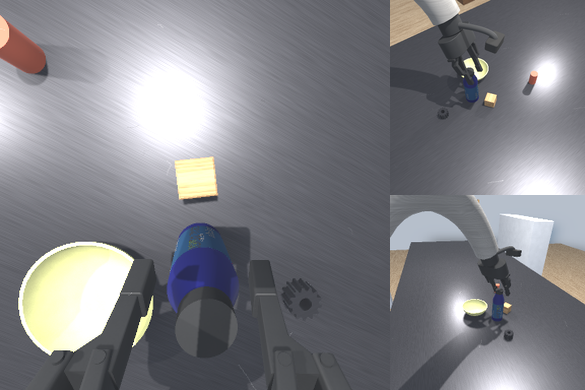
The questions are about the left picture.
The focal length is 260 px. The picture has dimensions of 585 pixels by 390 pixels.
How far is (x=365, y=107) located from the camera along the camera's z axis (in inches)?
9.74

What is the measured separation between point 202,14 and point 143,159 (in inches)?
5.71

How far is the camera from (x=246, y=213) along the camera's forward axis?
258 mm

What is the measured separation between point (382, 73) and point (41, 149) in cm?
34.0

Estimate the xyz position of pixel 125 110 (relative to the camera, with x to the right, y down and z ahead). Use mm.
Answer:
(-64, -79, 248)

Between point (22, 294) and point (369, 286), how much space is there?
0.338m

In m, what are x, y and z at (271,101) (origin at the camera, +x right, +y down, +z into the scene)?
(0.076, -0.091, 0.247)

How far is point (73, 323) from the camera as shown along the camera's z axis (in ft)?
0.843

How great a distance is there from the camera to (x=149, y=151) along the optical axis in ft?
0.826

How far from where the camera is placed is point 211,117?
24.9 centimetres

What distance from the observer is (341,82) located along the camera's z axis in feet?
0.804

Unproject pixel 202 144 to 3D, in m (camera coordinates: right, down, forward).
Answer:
(0.008, -0.049, 0.251)

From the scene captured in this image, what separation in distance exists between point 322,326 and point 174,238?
7.43 inches

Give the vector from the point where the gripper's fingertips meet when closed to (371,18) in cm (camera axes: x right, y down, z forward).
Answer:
(17.0, -21.6, 9.8)

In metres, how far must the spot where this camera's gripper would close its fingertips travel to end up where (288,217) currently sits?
0.150

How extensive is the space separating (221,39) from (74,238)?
0.774ft

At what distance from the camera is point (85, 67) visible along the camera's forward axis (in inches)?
9.62

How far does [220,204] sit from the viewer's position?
0.257 metres

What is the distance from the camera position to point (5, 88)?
24.6 centimetres

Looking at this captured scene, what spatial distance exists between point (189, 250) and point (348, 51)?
0.811 feet
